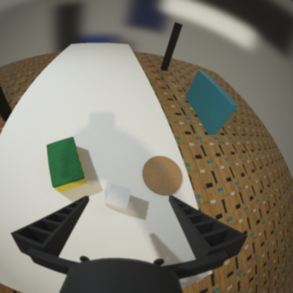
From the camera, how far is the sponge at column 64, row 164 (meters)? Depth: 0.208 meters.
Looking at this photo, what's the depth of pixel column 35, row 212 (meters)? Looks like 0.167 meters.
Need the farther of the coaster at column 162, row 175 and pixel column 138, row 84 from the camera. Pixel column 138, row 84 lies farther out.
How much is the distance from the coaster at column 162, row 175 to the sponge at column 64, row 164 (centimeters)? It's about 19.8 centimeters.
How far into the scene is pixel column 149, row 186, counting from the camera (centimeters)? About 26.0 centimeters.
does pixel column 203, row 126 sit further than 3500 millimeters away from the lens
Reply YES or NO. NO.
